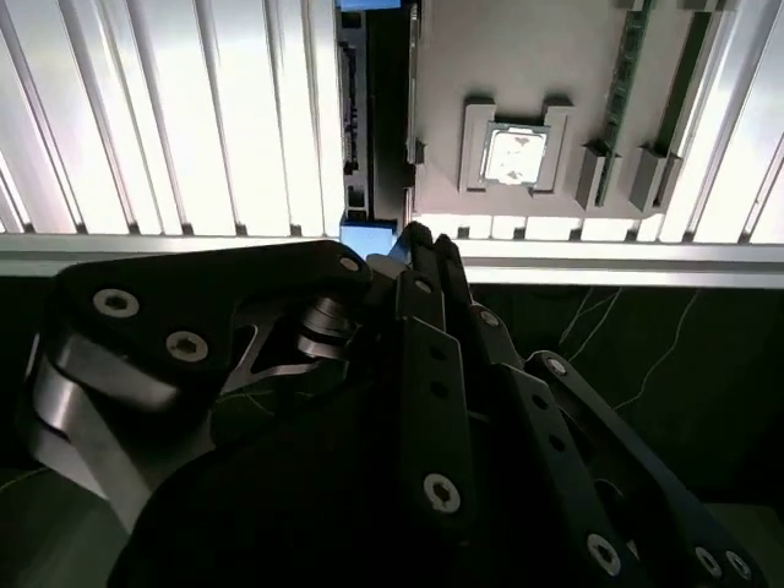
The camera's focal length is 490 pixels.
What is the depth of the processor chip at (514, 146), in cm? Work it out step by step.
Real size ≈ 3.5 cm
Edges: (511, 183), (517, 125)
Apparent size = √((517 − 511)² + (183 − 125)²) = 58 px
Distance = focal length × real size ÷ apparent size = 490 × 3.5 ÷ 58 = 29.6 cm
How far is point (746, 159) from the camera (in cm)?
31.0
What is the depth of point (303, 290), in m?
0.102
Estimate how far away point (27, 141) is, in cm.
31.7
